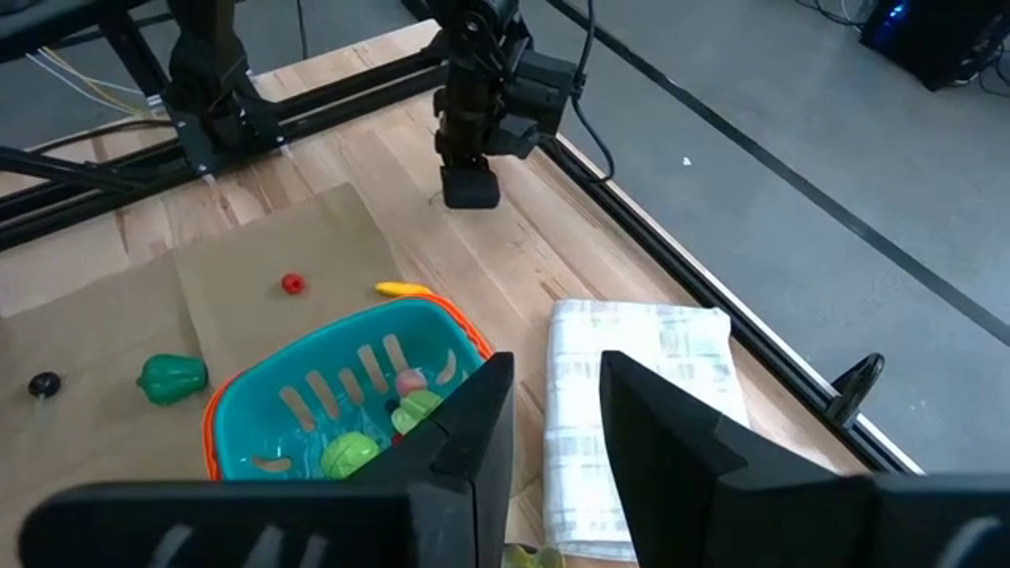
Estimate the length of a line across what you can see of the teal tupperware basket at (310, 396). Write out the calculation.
True size ~ 24.4 cm
Edges: (208, 461), (474, 328)
Size in pixels = sqrt((474 - 208)**2 + (461 - 328)**2) = 297 px
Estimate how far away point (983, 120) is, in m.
2.329
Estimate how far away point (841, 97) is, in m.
2.414
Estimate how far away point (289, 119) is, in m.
0.772
